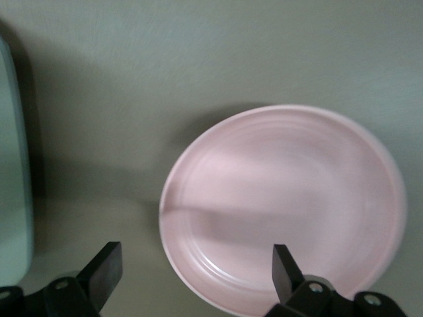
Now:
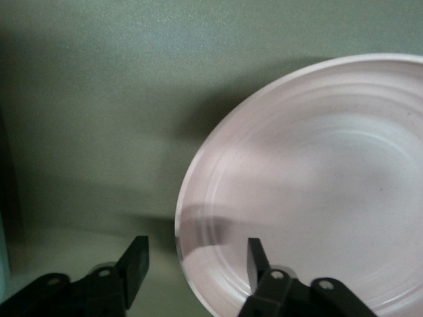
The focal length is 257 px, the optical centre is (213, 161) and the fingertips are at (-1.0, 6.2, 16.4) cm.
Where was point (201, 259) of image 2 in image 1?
[176, 236]
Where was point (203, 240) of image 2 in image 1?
[179, 219]
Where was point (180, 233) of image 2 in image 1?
[162, 216]
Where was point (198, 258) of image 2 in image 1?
[174, 235]
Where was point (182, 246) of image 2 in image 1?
[163, 227]
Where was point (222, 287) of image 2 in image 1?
[190, 260]
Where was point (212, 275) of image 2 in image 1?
[183, 249]
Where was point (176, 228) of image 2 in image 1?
[160, 212]
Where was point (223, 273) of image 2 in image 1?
[191, 248]
